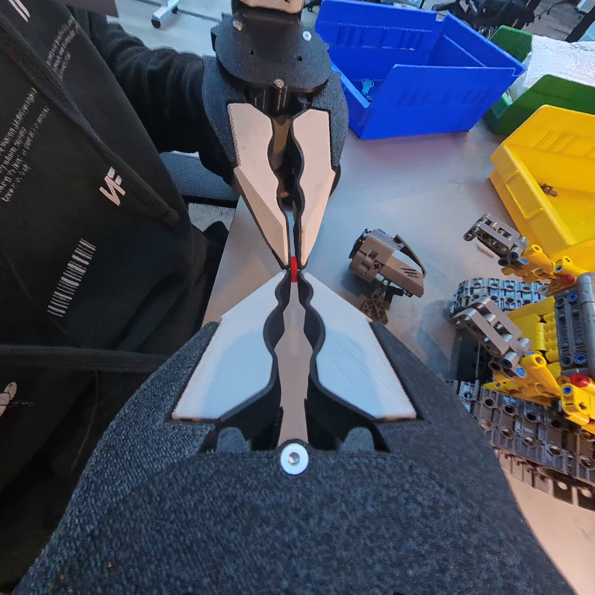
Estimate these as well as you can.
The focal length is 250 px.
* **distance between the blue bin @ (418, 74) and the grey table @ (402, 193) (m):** 0.149
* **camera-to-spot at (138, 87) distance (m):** 0.241
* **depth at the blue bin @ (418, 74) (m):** 0.334
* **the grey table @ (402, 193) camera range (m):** 0.367
